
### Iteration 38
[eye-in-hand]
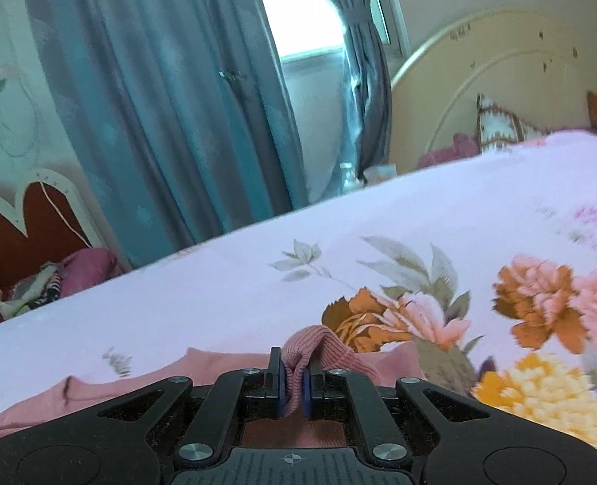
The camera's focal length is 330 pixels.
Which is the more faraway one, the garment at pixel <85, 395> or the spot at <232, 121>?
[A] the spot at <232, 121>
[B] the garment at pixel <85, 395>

[A]

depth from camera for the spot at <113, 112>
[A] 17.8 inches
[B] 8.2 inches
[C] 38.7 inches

[C]


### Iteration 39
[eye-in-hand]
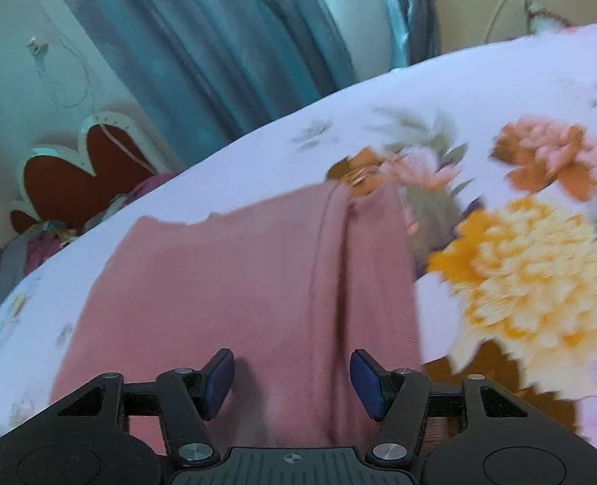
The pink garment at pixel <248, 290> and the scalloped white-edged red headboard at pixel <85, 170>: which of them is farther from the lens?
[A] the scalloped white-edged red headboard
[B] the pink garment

[A]

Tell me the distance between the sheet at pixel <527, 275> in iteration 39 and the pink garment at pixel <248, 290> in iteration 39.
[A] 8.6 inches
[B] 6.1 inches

[B]

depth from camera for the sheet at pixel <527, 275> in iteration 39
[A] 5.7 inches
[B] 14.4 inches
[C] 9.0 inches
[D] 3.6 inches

[A]

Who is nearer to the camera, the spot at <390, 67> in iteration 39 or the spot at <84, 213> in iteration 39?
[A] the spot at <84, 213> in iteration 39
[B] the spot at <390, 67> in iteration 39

[B]

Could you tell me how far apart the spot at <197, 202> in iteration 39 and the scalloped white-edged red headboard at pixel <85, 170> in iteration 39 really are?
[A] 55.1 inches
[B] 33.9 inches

[A]

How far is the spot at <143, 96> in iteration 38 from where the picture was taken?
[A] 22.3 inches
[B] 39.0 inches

[B]

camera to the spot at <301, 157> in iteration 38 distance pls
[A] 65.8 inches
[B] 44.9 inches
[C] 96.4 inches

[B]

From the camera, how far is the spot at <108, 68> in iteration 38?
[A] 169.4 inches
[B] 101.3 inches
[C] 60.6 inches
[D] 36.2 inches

[D]

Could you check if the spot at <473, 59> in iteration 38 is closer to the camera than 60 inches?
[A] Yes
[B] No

[A]

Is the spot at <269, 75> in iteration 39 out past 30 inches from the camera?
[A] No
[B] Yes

[B]

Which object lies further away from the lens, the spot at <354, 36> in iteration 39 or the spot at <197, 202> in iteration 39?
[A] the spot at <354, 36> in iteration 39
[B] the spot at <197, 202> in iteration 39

[A]

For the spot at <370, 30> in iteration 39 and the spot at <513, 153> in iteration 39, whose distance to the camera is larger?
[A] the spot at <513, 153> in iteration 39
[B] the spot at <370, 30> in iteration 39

[B]

